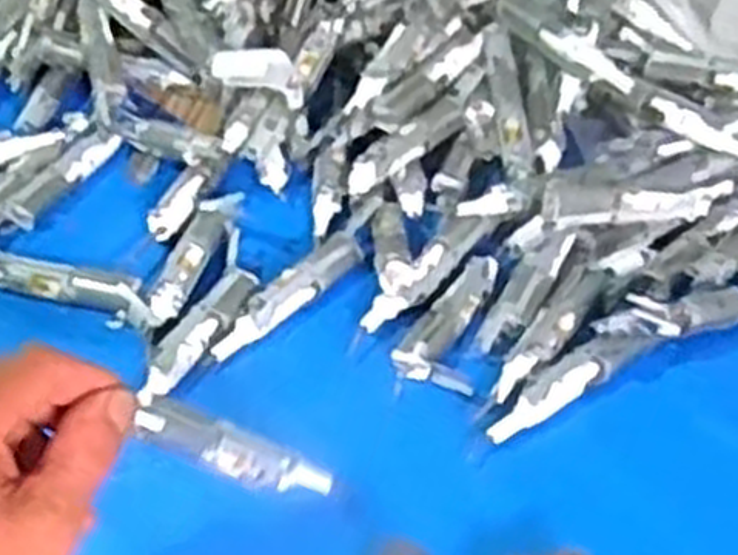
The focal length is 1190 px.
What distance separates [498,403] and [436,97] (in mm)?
214

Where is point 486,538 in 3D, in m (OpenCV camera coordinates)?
(0.051, 0.114, 0.520)

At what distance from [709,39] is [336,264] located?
28.2 centimetres

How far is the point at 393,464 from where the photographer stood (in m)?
0.554

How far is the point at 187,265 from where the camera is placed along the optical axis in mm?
626

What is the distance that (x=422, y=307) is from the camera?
0.613 metres

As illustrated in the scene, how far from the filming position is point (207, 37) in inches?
28.36

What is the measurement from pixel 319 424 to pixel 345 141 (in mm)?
192

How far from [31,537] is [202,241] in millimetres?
287

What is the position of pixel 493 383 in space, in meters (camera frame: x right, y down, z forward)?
(0.060, 0.052, 0.583)

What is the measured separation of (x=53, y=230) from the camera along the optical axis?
0.659 meters

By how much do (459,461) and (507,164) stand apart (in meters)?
0.204

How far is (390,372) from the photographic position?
593 millimetres

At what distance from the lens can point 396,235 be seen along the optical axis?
24.92 inches

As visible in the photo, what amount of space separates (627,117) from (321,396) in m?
0.266

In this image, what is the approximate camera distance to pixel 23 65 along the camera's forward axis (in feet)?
2.465

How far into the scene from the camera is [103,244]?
66.1 centimetres

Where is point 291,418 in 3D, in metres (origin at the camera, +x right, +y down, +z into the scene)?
(-0.038, 0.069, 0.574)
